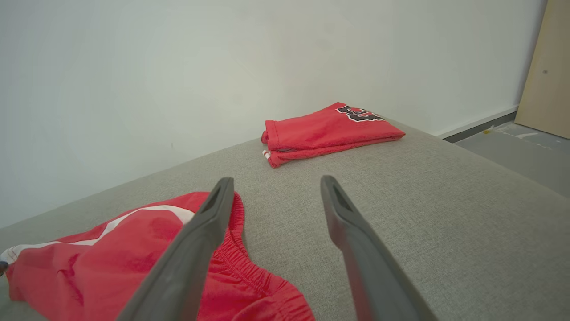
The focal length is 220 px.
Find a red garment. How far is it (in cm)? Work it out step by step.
Pixel: (343, 127)
Edges: (266, 143), (382, 117)
Size in the image = sqrt((382 - 266)**2 + (143 - 117)**2) = 119 px
True size ~ 20.2 cm
Distance from the camera = focal length * true size / size in the image = 220 * 20.2 / 119 = 37.3 cm
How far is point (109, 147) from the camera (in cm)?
55.9
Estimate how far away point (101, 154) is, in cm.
56.0
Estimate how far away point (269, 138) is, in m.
0.372
